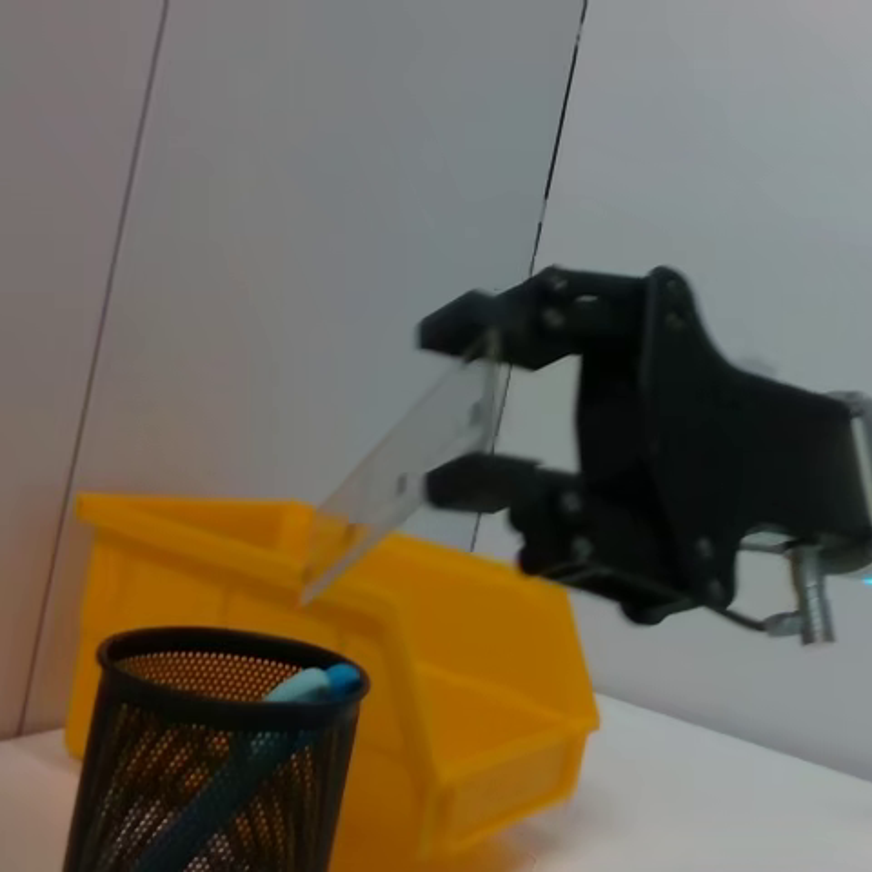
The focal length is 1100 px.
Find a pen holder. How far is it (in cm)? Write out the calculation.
Position in the image: (208, 776)
Endpoints: (88, 740), (344, 781)
Size in the image = √((344 - 88)² + (781 - 740)²) = 259 px
Real size ≈ 7.6 cm
Distance = focal length · real size / size in the image = 1100 · 7.6 / 259 = 32.3 cm
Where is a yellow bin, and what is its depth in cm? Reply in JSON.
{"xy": [478, 718], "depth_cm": 54.4}
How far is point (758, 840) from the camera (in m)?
0.599
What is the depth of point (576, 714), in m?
0.532
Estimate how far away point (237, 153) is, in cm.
58.4
